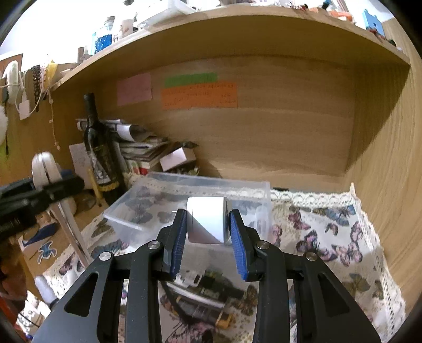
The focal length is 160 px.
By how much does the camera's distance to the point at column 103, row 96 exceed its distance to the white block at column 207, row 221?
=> 33 cm.
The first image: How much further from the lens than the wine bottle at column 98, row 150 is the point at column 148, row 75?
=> 7 cm.
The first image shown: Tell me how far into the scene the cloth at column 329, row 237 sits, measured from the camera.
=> 23 cm.
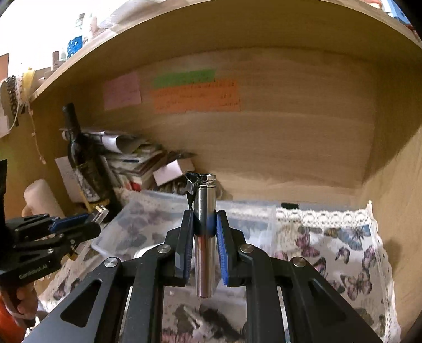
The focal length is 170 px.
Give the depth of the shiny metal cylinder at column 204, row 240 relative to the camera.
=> 11 cm.
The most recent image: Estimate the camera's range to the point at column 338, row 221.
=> 27 cm.
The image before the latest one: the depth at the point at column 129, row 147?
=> 37 cm.
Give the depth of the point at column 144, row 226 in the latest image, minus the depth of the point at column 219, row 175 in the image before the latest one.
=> -13 cm.
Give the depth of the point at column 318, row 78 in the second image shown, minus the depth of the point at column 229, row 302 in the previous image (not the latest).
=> 8 cm.
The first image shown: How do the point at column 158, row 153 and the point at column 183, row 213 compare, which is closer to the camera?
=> The point at column 183, row 213.
